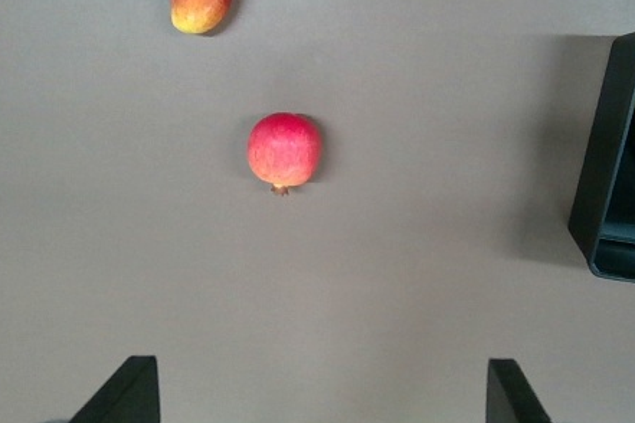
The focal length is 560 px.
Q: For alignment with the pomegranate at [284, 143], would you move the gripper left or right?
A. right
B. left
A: B
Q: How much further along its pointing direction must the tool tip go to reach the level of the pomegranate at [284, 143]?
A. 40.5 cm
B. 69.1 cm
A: A
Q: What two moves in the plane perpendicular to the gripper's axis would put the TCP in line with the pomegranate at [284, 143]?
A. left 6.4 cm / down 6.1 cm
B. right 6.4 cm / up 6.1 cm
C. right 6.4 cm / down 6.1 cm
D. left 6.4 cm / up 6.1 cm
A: D
